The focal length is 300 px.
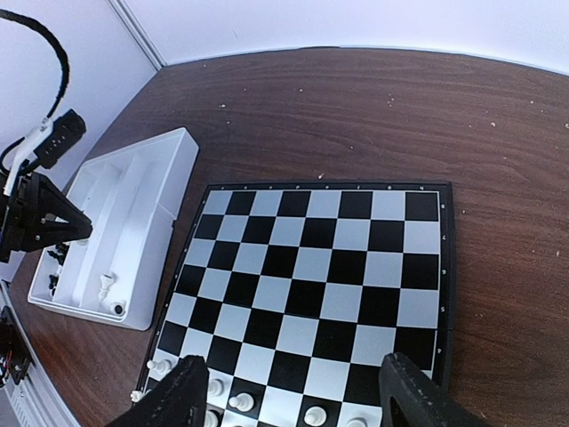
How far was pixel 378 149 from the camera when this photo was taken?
333 millimetres

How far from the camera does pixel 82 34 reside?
538 millimetres

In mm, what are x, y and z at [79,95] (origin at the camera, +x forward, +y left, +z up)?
(586, 519, 285)

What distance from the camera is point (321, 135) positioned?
0.372 metres

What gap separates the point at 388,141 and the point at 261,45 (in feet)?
1.331

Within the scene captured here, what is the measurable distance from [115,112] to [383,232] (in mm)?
755

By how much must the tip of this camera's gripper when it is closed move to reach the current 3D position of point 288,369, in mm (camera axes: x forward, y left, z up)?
(129, 2, -73)

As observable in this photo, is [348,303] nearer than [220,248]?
Yes

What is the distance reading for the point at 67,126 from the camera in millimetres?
204

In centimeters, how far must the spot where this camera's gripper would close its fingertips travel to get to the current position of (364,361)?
14.1

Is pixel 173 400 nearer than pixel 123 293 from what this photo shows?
Yes

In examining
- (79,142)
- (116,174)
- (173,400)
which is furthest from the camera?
(79,142)

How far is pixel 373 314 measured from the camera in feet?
0.737

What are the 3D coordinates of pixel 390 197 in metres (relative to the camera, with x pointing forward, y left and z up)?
(0.275, -0.096, 0.012)

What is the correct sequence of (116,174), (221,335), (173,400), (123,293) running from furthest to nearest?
(116,174), (123,293), (221,335), (173,400)

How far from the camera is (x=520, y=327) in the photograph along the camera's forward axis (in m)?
0.187

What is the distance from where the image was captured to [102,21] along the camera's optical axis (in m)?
0.573

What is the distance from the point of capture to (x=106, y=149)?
57.4 cm

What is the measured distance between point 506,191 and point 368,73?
26.9cm

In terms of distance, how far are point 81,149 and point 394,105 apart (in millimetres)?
693

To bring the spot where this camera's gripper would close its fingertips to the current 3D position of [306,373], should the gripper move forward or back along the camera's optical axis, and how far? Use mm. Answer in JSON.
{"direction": "forward", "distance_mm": 123}

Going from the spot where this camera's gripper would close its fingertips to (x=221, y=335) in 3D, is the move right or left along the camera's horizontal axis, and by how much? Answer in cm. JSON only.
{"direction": "left", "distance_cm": 6.3}

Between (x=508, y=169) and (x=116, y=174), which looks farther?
(x=116, y=174)

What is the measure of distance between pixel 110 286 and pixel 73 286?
0.314ft

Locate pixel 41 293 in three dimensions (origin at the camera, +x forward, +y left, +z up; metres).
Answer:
(0.372, 0.413, -0.137)

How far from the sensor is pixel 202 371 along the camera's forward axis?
9.1 centimetres

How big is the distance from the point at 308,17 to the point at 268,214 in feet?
1.325
